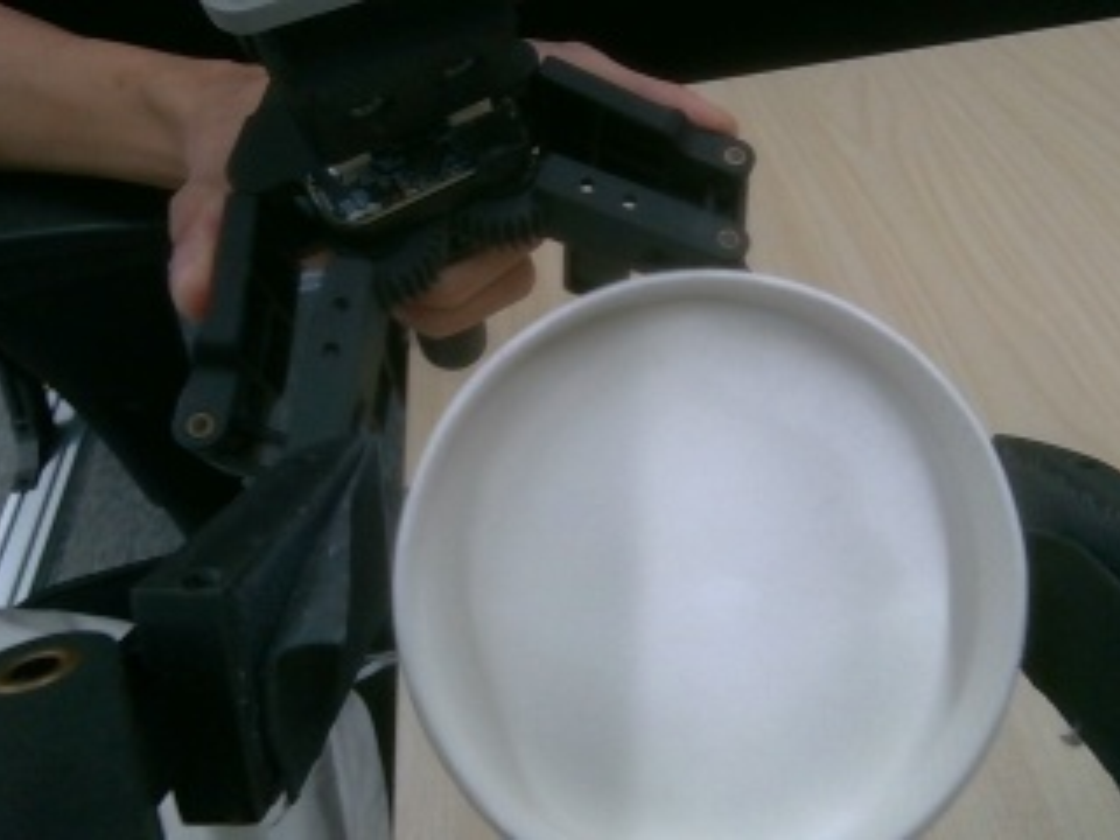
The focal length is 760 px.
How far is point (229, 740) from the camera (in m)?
0.064
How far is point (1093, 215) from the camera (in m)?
0.350
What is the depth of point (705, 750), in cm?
7.6
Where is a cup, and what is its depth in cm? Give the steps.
Pixel: (708, 561)
Opposite edges: (397, 554), (1023, 554)
Span in the image = 1023 − 397 = 626 px
Real span ≈ 5.9 cm
Distance = focal length × real span ÷ span in the image = 760 × 5.9 ÷ 626 = 7.2 cm
